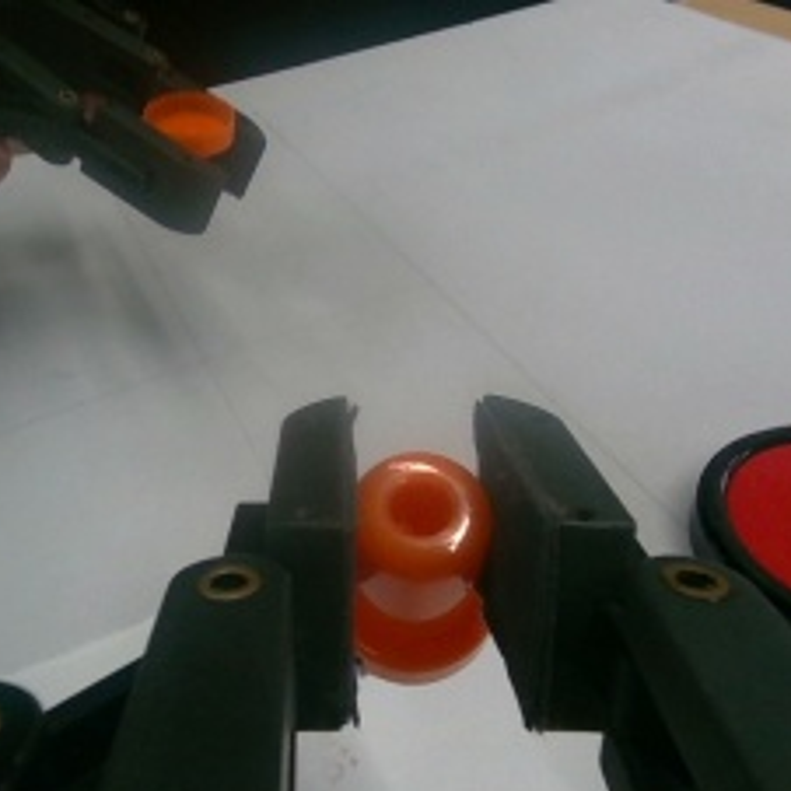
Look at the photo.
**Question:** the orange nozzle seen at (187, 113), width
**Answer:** 2.4 cm

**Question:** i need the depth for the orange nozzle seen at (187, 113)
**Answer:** 22.6 cm

